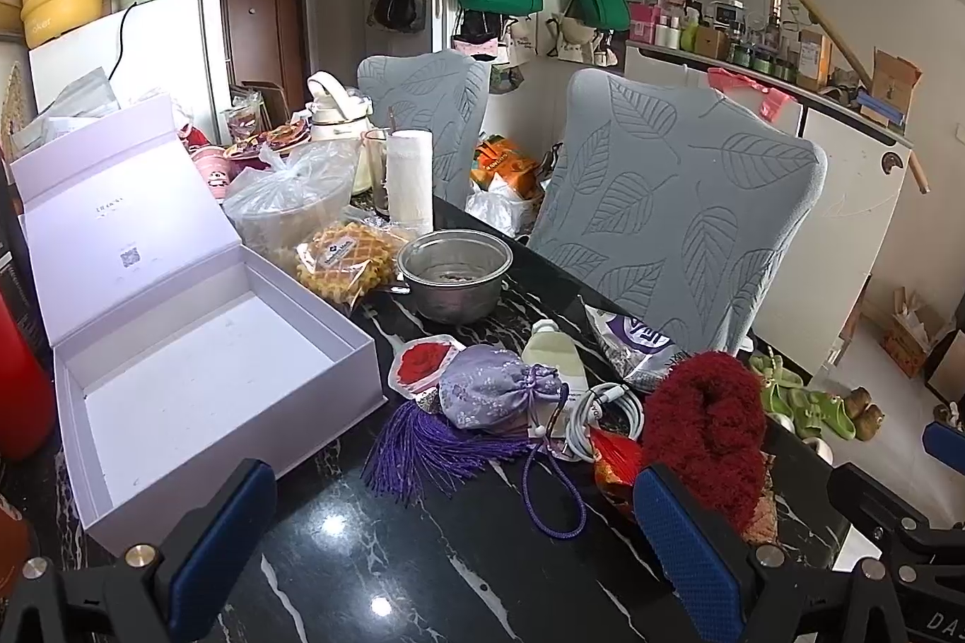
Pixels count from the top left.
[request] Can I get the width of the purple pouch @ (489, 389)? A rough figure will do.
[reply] 2 inches.
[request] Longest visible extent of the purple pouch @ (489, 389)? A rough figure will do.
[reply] 3 inches.
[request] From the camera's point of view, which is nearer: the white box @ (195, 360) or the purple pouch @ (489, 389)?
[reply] The purple pouch.
